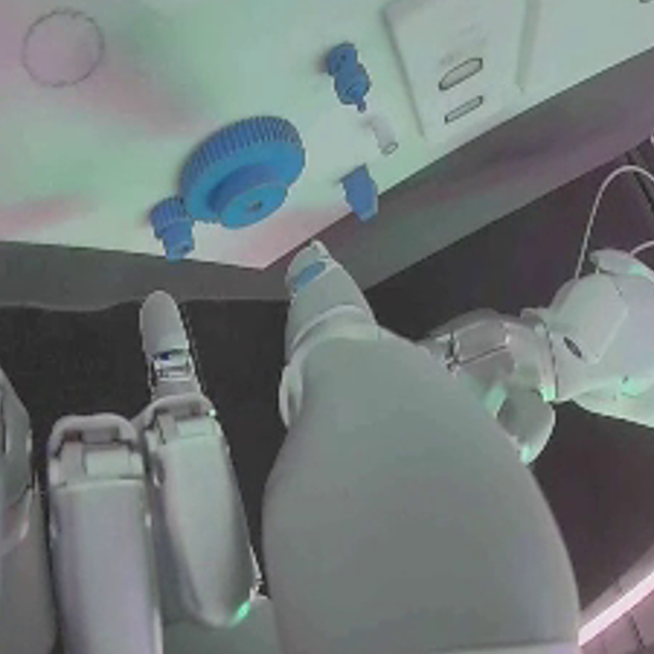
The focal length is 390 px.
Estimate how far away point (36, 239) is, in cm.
15.8
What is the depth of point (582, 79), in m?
0.186
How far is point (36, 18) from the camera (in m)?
0.071
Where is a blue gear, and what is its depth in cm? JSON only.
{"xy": [242, 172], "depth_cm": 15.4}
